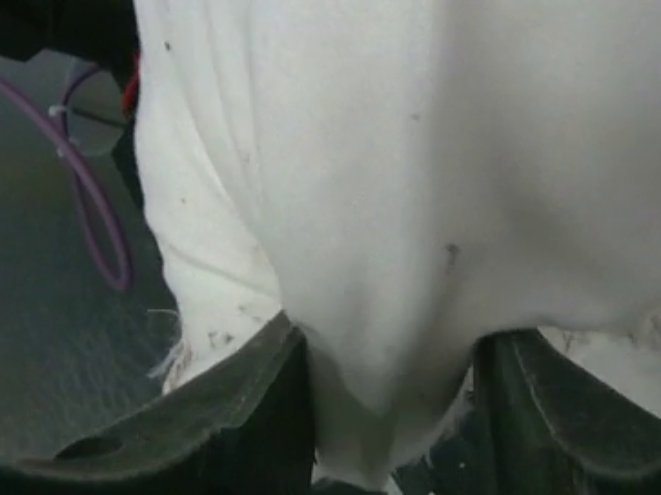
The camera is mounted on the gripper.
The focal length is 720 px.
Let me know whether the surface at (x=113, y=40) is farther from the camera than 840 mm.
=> no
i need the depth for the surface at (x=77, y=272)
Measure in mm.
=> 561 mm
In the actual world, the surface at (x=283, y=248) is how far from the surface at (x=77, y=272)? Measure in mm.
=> 479 mm
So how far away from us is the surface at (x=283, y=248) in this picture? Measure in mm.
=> 116 mm
